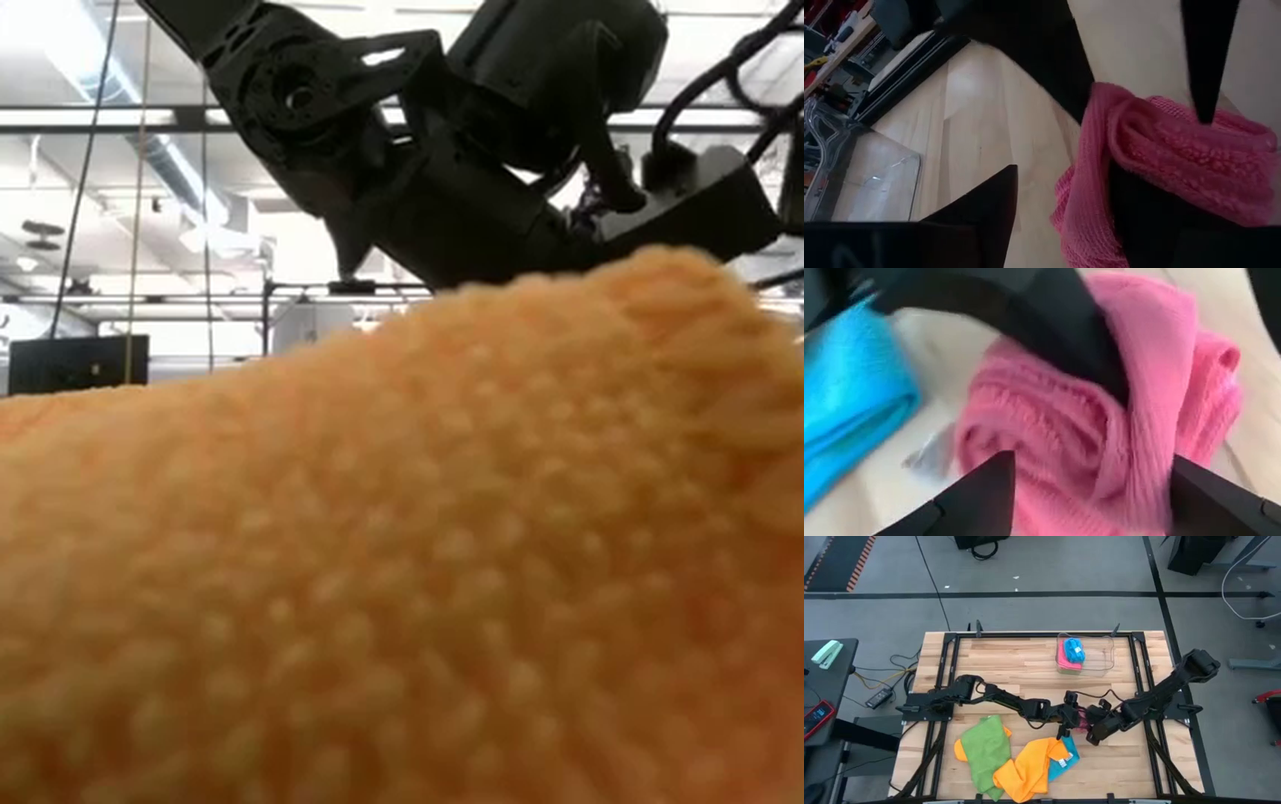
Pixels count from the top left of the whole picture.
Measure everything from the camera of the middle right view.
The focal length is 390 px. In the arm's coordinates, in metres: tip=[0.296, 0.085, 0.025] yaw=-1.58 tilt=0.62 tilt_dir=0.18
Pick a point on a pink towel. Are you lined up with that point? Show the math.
Pink towel: pixel (1135, 421)
Going straight down, the gripper lands at: (1090, 465)
Error right in the image ~ 0.012 m
Error up in the image ~ 0.010 m
Image right, in the arm's axes = (cos(yaw), sin(yaw)) = (cos(-1.58), sin(-1.58)) = (-0.009, -1.000)
Image up, in the arm's axes = (-sin(yaw), cos(yaw)) = (1.000, -0.009)
Move = error right * image right + error up * image up = 0.012 * (-0.009, -1.000) + 0.010 * (1.000, -0.009) = (0.010, -0.012) m
Target = tip + move = (0.296, 0.085) + (0.010, -0.012) = (0.306, 0.073) m
Distance to move = sqrt(0.010**2 + (-0.012)**2) = 0.016 m
Lined up (within 0.02 m)? 0.016 < 0.02, so yes
